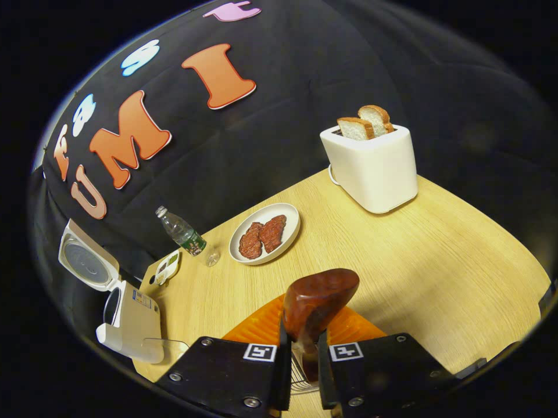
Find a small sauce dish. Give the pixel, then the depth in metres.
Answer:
(166, 267), 0.601 metres

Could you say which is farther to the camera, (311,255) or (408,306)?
(311,255)

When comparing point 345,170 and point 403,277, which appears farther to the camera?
point 345,170

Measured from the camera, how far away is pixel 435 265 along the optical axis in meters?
0.182

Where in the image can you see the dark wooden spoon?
(318,296)

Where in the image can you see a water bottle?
(181, 231)

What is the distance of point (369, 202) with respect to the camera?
1.004 feet

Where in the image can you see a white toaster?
[372,165]

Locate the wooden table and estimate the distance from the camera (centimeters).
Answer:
[421, 249], 21.6 centimeters

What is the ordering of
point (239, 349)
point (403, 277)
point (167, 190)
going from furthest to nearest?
point (167, 190), point (403, 277), point (239, 349)

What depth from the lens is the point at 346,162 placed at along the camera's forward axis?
0.315 metres

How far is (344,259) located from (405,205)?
0.567ft

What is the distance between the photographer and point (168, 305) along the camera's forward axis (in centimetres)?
42.3

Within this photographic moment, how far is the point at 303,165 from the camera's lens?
0.639m

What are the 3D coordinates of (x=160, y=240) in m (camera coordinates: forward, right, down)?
(0.734, -0.558, 0.157)

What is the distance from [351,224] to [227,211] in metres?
0.492

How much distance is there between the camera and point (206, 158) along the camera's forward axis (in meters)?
0.578

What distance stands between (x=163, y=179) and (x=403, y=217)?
73.5cm

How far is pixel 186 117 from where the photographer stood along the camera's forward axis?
485 mm

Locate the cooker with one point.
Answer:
[130,319]

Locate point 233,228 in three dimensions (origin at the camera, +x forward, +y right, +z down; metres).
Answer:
(0.595, -0.150, 0.071)

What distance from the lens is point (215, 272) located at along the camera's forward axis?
0.445 m

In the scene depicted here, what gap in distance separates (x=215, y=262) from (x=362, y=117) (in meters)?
0.534
